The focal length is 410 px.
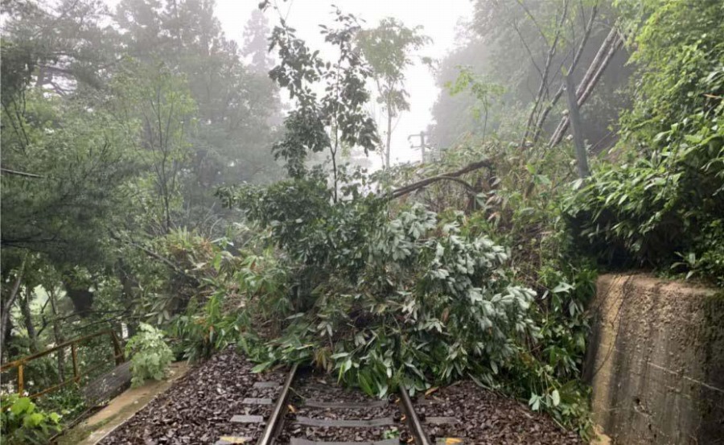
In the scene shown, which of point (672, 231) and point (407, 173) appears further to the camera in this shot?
point (407, 173)

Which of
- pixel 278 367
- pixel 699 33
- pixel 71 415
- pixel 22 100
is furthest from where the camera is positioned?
pixel 22 100

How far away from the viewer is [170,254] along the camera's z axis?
875 centimetres

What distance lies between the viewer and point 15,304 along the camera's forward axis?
10148 millimetres

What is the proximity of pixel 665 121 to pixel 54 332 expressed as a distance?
15219mm

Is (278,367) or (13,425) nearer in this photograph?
(13,425)

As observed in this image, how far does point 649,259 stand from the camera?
14.0 feet

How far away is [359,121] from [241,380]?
4.61 meters

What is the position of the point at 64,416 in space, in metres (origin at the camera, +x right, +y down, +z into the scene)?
(-5.36, 3.50, 7.41)

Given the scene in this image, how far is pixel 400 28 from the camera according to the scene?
15148 mm

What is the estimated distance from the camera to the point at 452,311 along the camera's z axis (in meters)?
5.34

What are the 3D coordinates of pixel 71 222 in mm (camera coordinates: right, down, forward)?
(-4272, 0, 6051)

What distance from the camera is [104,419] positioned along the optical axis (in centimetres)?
462

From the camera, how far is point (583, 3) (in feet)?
23.9

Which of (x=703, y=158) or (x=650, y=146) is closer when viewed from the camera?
(x=703, y=158)

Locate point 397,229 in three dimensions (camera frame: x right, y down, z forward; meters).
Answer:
(0.53, 0.11, 6.08)

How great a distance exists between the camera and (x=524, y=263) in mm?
6215

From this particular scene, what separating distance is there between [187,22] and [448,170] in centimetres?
1906

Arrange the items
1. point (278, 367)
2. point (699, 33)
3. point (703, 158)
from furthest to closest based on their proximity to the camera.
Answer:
point (278, 367) > point (699, 33) > point (703, 158)

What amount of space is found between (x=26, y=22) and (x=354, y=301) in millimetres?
11918

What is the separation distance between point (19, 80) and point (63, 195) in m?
3.75

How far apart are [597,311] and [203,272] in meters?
7.28

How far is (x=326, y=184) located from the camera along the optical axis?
23.5 ft
